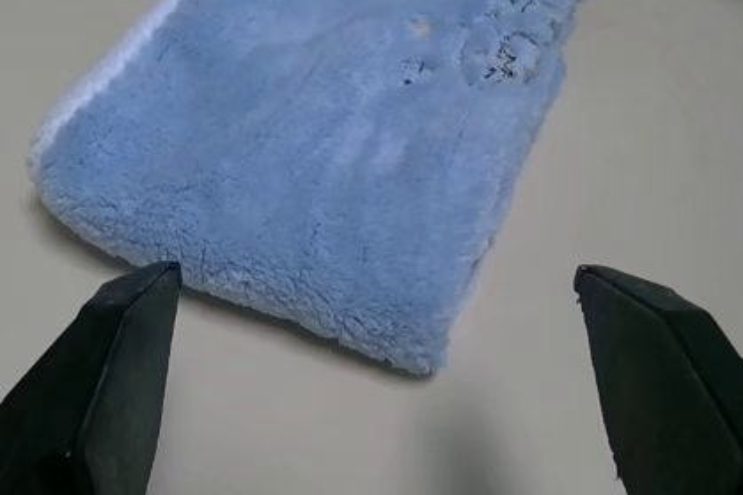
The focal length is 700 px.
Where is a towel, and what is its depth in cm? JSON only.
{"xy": [312, 142], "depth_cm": 20.9}
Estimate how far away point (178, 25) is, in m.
0.243
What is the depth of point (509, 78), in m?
0.222
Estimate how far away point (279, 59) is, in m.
0.236
